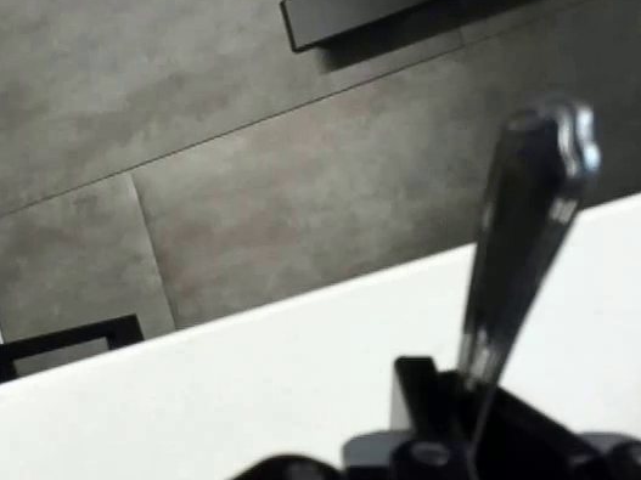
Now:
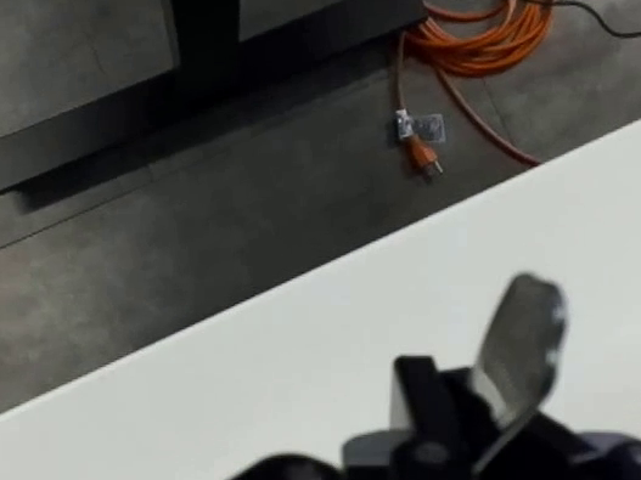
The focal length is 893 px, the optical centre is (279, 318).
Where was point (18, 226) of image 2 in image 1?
[317, 86]
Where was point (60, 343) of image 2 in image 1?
[342, 211]
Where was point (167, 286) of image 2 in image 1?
[460, 165]
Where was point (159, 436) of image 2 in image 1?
[244, 420]
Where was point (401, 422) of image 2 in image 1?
on the gripper
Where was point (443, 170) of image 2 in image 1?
out of view
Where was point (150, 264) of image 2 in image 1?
[445, 139]
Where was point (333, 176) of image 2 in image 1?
out of view
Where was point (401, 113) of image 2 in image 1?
out of view
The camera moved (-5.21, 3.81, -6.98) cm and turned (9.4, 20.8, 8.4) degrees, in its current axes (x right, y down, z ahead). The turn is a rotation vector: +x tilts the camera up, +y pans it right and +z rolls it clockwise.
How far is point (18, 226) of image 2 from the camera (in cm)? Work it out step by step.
Same point in image 1: (317, 86)
Lens distortion: small
With the camera's turn undone = (317, 86) rotated by (-9.4, -20.8, -8.4) degrees = (-39, 251)
Shift in x = -39 − 18 = -57 px
Pixels from centre = -39 − 279 = -318 px
Depth = (focal length × move right − pixels from centre × move ahead) / shift = (893 × (-5.21) − (-318) × (-6.98)) / (-57) = (-4652.53 − 2219.64) / (-57) = -6872.17 / (-57) = 120.6 cm
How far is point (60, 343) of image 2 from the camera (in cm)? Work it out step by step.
Same point in image 1: (342, 211)
Lens distortion: small
With the camera's turn undone = (342, 211) rotated by (-9.4, -20.8, -8.4) degrees = (5, 374)
Shift in x = 5 − 60 = -55 px
Pixels from centre = 5 − 279 = -274 px
Depth = (focal length × move right − pixels from centre × move ahead) / shift = (893 × (-5.21) − (-274) × (-6.98)) / (-55) = (-4652.53 − 1912.52) / (-55) = -6565.05 / (-55) = 119.4 cm
